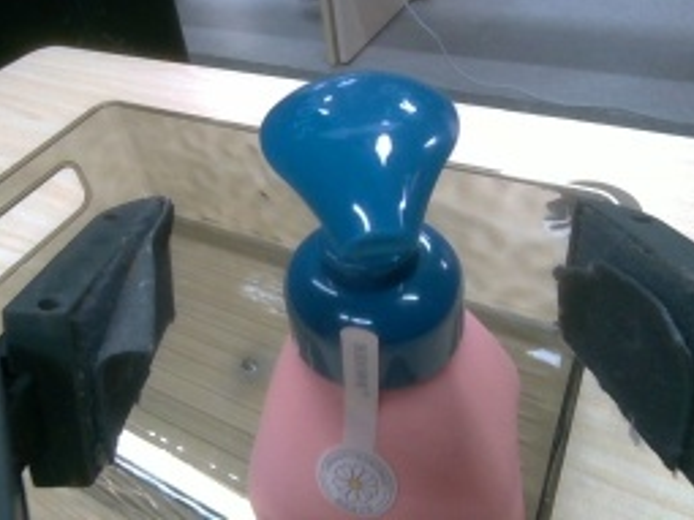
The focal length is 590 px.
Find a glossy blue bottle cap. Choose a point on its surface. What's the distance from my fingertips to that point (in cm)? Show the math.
Where the fingertips would meet: pixel (358, 227), depth ≈ 11.2 cm
Glossy blue bottle cap: pixel (357, 134), depth ≈ 8.8 cm
Ahead = object depth - fingertip depth = 8.8 - 11.2 = -2.4 cm
Right of the fingertips ≈ -0.2 cm
Down from the fingertips ≈ -1.5 cm
Straight-line distance = sqrt(ahead^2 + right^2 + down^2) = sqrt((-2.4)^2 + (-0.2)^2 + (-1.5)^2) = 2.8 cm
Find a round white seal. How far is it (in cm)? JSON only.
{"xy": [355, 472], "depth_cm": 12.5}
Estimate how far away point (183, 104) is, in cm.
47.1
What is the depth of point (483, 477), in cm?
12.9
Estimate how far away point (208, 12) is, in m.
2.476
